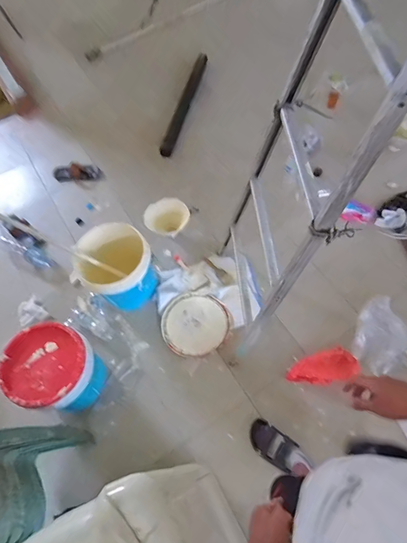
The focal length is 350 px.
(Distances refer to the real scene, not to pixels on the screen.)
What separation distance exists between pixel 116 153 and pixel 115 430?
57.83 inches

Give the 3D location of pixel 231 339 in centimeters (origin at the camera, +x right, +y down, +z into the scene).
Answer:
(11.9, 28.8, 144.4)

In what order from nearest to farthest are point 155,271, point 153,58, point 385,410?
point 385,410, point 155,271, point 153,58

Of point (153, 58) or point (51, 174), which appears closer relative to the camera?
point (51, 174)

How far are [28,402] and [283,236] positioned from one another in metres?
1.19

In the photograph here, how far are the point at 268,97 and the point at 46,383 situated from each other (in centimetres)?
148.5

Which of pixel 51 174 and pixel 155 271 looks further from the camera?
pixel 51 174

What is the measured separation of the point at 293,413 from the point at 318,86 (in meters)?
1.67

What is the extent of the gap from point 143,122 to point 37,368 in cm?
150.6

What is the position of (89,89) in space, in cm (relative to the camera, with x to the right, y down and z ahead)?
(-70.4, -112.4, 226.1)

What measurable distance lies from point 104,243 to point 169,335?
1.506ft

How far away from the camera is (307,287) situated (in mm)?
1408

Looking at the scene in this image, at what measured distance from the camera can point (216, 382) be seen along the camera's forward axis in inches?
54.94

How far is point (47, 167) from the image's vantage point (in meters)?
1.94

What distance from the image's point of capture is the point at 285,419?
1303 millimetres

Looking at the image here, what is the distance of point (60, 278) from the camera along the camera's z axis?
1.67 metres

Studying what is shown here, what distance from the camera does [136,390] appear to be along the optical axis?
138.9 cm

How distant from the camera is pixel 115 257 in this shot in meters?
1.44

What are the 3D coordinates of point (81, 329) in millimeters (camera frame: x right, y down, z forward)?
(-514, 249, 1486)

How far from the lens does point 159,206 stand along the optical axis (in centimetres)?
160.7

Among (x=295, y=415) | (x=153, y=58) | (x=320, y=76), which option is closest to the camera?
(x=295, y=415)

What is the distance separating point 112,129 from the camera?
83.70 inches

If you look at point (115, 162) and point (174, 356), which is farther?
point (115, 162)
